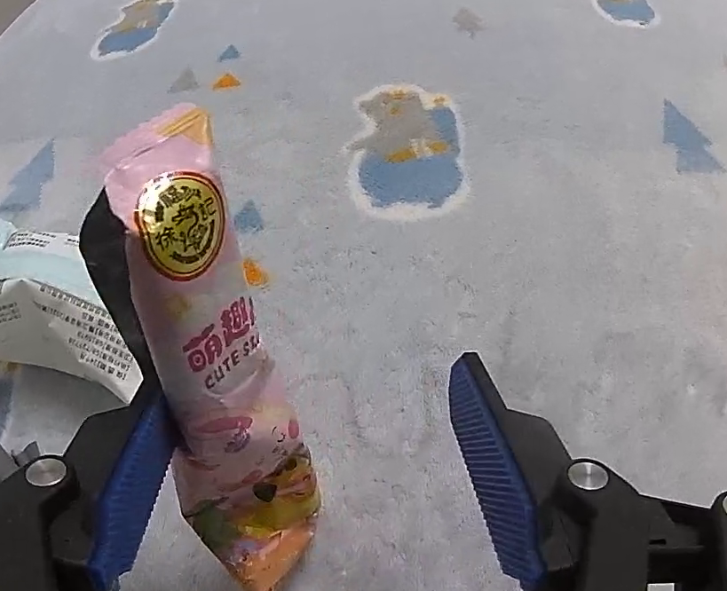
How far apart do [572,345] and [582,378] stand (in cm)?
1.3

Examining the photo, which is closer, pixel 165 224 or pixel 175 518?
pixel 165 224

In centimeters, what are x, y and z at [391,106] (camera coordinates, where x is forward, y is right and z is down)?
(26.0, 1.5, -9.3)

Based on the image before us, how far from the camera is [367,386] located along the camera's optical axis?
0.186 m

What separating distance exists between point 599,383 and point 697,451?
0.046 meters

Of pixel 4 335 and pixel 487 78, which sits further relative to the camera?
pixel 487 78

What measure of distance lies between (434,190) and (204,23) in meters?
0.212

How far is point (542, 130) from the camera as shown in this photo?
0.807ft

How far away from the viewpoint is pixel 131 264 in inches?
3.22

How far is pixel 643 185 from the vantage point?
225 millimetres

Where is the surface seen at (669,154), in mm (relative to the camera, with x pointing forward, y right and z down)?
(234, 154, -65)

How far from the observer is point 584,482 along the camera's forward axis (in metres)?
0.077

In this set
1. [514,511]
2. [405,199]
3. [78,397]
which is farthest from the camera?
[405,199]

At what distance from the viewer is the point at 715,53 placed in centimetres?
27.9

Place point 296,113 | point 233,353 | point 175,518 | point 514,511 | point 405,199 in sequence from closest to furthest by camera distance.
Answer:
point 514,511 → point 233,353 → point 175,518 → point 405,199 → point 296,113

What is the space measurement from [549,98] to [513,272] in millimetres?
113

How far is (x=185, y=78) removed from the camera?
0.287 meters

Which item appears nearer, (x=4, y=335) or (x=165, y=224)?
(x=165, y=224)

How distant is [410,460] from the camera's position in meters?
0.172

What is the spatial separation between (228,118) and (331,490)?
0.191 meters

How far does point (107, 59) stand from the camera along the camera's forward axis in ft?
1.012

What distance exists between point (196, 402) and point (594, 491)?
0.072 metres

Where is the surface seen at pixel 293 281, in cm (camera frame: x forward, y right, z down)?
(21.0, -2.7, -0.5)
